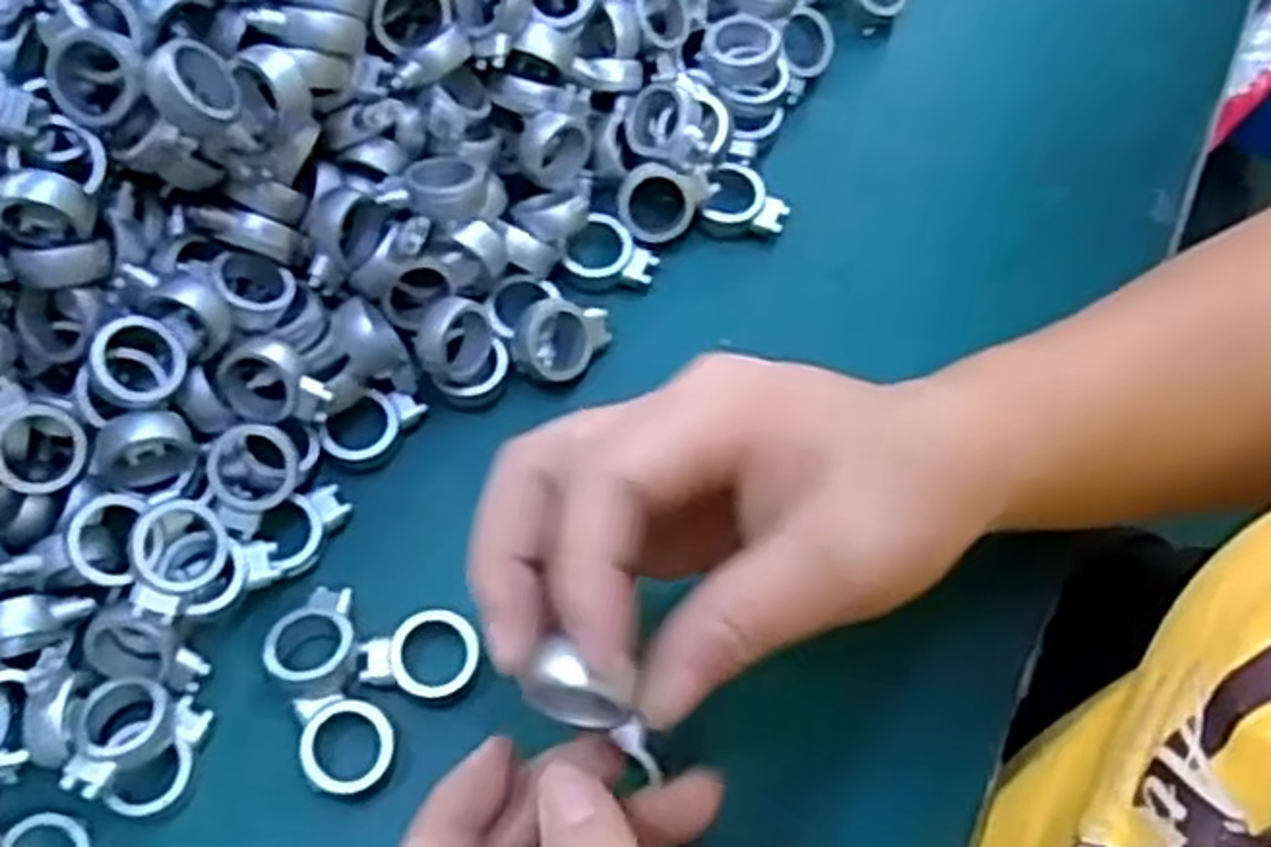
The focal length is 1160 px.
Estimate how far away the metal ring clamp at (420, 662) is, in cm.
33.4
